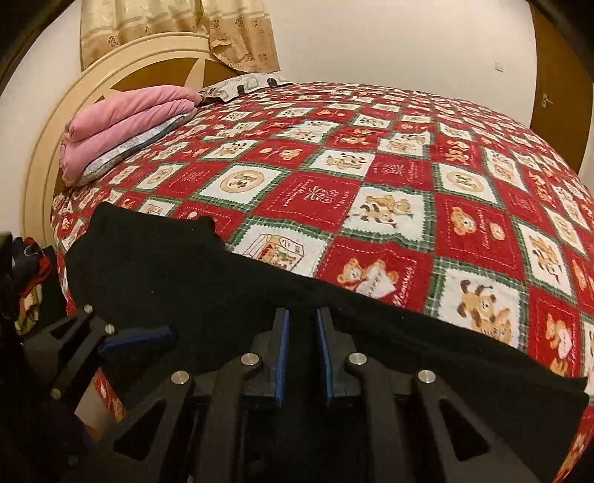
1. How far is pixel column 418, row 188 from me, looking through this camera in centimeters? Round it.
22
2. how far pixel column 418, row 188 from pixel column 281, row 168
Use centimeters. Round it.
17
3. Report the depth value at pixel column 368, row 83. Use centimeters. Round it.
159
